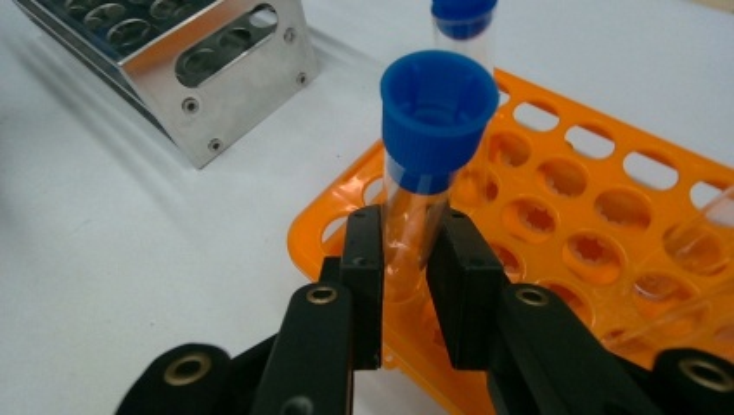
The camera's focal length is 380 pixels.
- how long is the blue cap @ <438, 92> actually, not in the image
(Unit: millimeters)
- 21 millimeters
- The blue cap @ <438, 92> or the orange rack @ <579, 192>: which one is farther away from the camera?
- the orange rack
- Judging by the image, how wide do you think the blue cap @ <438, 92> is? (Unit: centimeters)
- 1.4 centimeters
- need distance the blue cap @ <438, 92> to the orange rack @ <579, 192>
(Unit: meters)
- 0.102 meters
